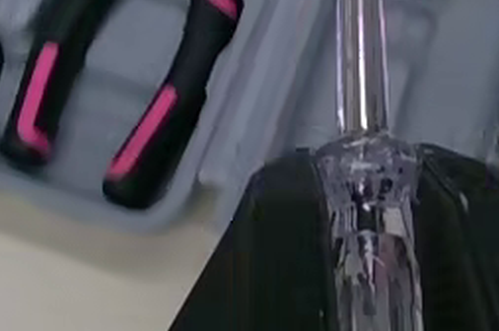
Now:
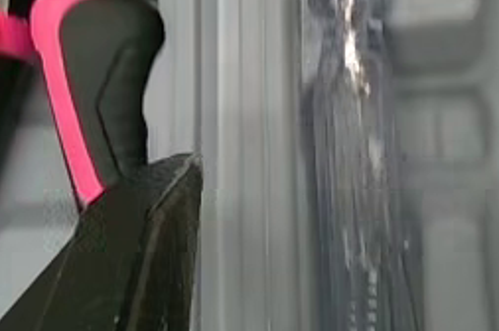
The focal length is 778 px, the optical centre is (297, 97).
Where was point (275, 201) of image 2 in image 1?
[307, 15]
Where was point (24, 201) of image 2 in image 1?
out of view
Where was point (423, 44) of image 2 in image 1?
out of view
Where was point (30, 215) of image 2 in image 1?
out of view
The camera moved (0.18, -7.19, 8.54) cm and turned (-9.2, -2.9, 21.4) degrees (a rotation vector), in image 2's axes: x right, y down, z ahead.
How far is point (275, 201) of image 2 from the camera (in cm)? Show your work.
Match in image 1: (307, 15)
Lens distortion: small
Without the rotation = (307, 15) rotated by (9.2, 2.9, -21.4) degrees = (291, -117)
Disparity in y = -117 - 201 = -318 px
Pixels from centre = -117 - 97 = -214 px
Depth = (focal length × move down - pixels from centre × move ahead) / disparity = (778 × (-7.19) - (-214) × 8.54) / (-318) = (-5593.82 - (-1827.56)) / (-318) = -3766.26 / (-318) = 11.8 cm
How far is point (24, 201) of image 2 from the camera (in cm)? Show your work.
Match in image 1: out of view, so can't triangulate
Depth ≈ 13.5 cm
